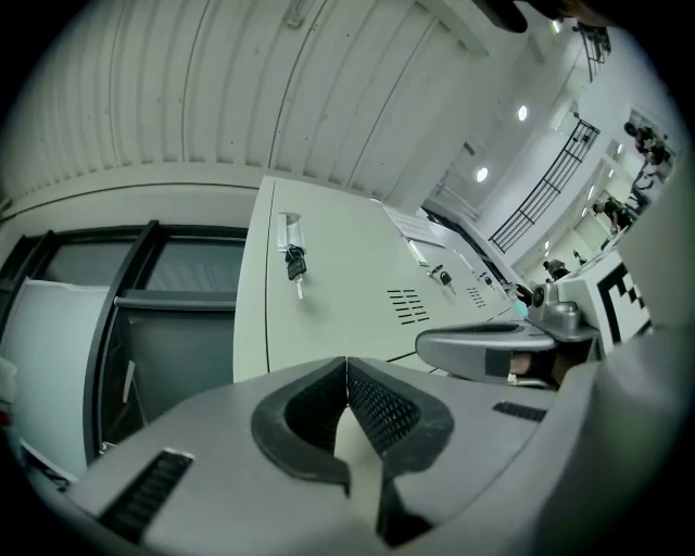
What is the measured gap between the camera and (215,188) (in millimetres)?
912

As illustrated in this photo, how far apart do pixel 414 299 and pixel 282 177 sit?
1423 mm

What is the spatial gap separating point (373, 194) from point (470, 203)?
5.81 m

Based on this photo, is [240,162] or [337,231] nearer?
[337,231]

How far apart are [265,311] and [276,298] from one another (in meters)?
0.02

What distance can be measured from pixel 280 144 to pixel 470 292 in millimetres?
1532

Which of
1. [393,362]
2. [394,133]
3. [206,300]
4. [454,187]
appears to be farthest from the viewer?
[454,187]

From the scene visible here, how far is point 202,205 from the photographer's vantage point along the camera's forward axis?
0.93 meters

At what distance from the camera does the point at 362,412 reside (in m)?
0.08

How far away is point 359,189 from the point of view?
1.56 metres

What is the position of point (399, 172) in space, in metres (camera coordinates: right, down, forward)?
(0.535, -1.095, 1.482)

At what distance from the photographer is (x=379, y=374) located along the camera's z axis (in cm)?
8.0

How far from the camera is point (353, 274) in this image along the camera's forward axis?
245 millimetres

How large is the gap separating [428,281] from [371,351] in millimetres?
214

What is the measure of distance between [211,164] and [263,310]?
1.56 meters

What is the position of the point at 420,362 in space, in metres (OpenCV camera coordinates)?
(0.096, 0.110, 0.190)

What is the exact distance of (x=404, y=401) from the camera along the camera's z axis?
0.183 ft

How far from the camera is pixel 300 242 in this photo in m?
0.24

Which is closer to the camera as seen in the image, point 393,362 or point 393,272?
point 393,362

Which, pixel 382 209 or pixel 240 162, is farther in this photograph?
pixel 240 162

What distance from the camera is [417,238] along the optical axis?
441 mm

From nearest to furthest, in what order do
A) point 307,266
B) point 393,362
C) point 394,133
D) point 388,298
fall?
point 393,362, point 307,266, point 388,298, point 394,133

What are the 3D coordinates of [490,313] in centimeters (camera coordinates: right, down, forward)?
(39.4, 9.8, 36.3)
